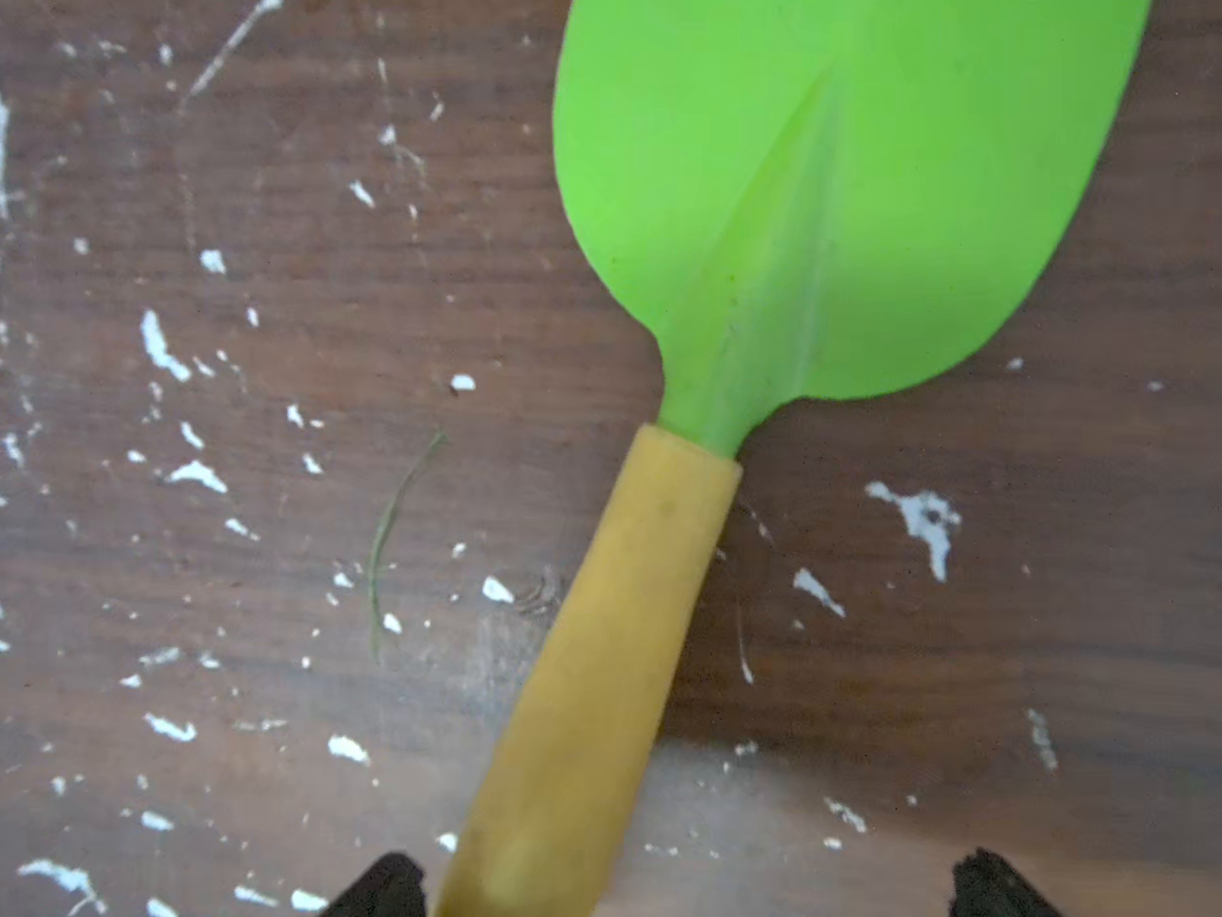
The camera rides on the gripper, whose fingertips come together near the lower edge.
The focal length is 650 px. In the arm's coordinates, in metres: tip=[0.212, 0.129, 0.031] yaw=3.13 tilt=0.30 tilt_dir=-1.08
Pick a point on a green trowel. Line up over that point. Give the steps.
Green trowel: pixel (829, 131)
Going straight down, the gripper lands at: (704, 788)
Gap right in the picture ~ 0.018 m
Gap up in the picture ~ 0.103 m
Picture right, in the arm's axes = (cos(yaw), sin(yaw)) = (cos(3.13), sin(3.13)) = (-1.000, 0.012)
Picture up, in the arm's axes = (-sin(yaw), cos(yaw)) = (-0.012, -1.000)
Move = gap right * picture right + gap up * picture up = 0.018 * (-1.000, 0.012) + 0.103 * (-0.012, -1.000) = (-0.019, -0.103) m
Goal = tip + move = (0.212, 0.129) + (-0.019, -0.103) = (0.193, 0.026) m
Length of the move = sqrt((-0.019)**2 + (-0.103)**2) = 0.105 m
Lined up before moving (within 0.02 m)? 0.105 >= 0.02, so no
